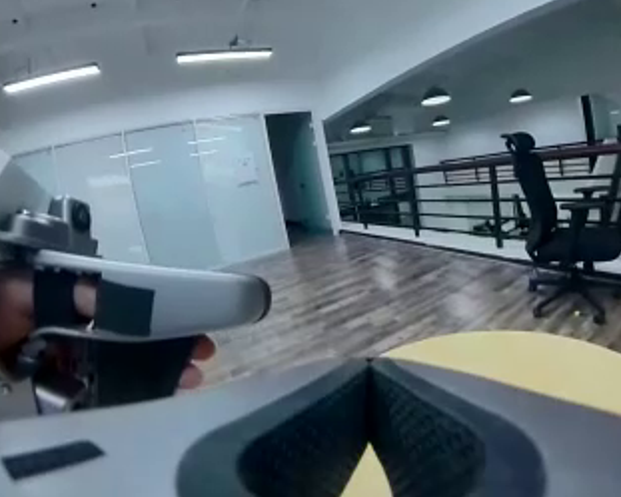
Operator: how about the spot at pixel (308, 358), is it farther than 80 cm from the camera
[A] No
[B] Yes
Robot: [B]
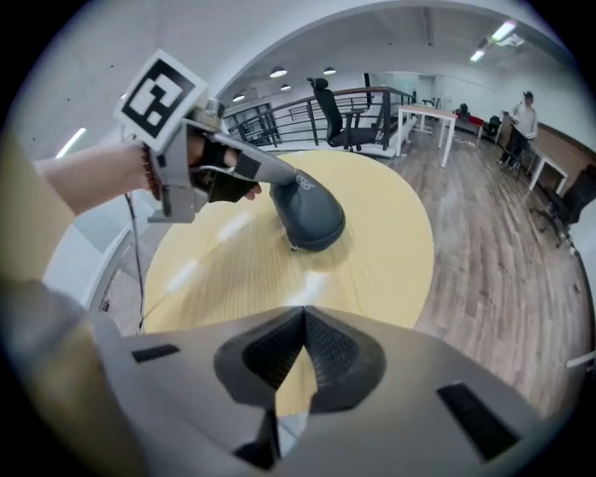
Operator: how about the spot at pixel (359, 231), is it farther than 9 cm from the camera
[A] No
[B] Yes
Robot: [B]
